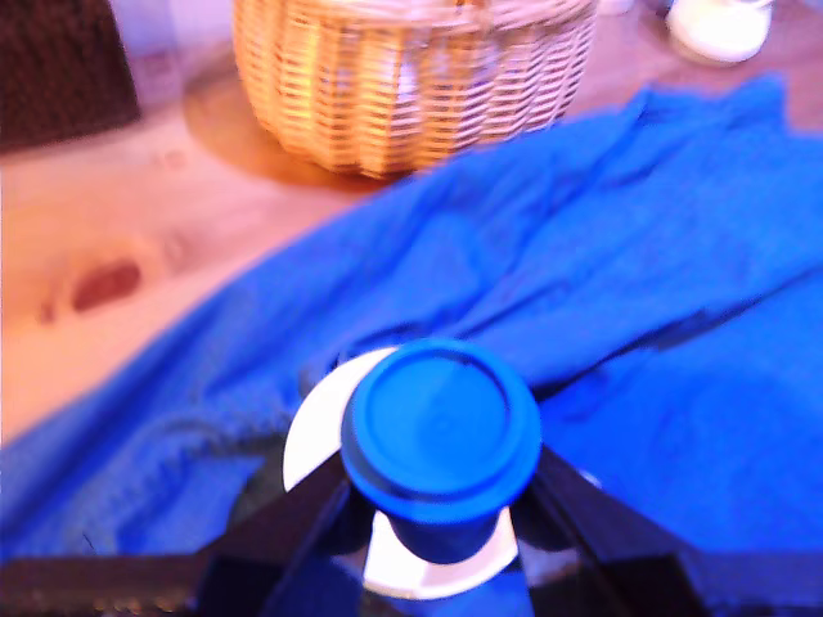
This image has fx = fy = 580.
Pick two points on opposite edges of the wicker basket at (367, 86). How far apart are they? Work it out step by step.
Physical size ≈ 20.5 cm
Edge pixels: (244, 88), (576, 88)
Size in the image = 576 - 244 = 332 px
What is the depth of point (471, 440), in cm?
9.6
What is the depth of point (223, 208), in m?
0.346
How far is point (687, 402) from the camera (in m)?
0.290
